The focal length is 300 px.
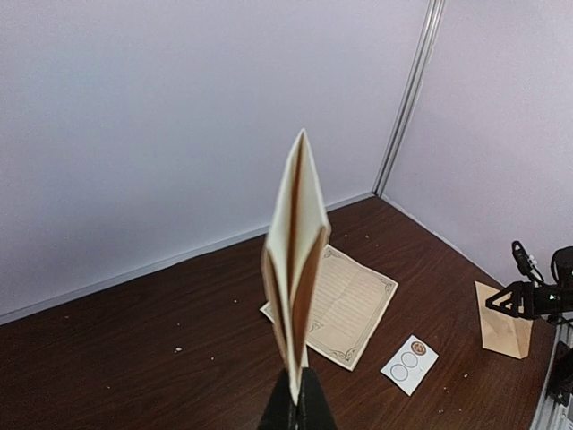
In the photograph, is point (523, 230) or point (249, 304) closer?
point (249, 304)

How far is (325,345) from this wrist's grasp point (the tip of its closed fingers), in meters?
0.412

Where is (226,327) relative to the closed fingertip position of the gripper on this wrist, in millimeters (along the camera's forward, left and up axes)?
(376, 112, -117)

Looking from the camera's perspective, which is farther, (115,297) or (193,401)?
(115,297)

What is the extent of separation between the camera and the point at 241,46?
0.435 m

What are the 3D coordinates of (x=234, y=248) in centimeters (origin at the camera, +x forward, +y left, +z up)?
(63.0, 12.8, -5.2)

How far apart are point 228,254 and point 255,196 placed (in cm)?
13.9

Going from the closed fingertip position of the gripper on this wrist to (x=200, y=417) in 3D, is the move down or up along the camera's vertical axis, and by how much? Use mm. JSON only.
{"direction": "down", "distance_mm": 208}

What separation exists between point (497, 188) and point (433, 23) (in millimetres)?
506

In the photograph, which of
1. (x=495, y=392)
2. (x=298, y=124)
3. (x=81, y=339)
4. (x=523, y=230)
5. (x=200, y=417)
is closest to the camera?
(x=200, y=417)

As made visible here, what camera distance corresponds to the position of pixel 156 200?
48.9 centimetres

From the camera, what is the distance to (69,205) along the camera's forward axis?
38.1 centimetres

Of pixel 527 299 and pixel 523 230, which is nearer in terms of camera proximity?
pixel 527 299

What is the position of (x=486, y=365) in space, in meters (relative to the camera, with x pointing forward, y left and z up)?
(0.471, -0.382, -0.280)

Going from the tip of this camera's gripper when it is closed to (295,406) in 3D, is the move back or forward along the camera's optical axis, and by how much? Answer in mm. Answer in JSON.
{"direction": "back", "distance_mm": 20}

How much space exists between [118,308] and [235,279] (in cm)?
22.7

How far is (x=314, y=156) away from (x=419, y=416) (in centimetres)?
58.8

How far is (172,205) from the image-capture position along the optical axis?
51.9 centimetres

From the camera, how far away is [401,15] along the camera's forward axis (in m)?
0.618

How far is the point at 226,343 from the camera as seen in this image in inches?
17.52

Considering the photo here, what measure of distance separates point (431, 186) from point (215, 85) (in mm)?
699

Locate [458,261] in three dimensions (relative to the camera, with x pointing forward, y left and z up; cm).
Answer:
(74.0, -45.0, -10.1)

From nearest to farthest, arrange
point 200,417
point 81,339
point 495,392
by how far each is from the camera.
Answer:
point 200,417 < point 81,339 < point 495,392

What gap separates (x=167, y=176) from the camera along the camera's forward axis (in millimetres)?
482

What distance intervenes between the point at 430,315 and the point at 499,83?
619 millimetres

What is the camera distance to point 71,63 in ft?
0.922

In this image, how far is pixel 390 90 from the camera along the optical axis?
0.764 meters
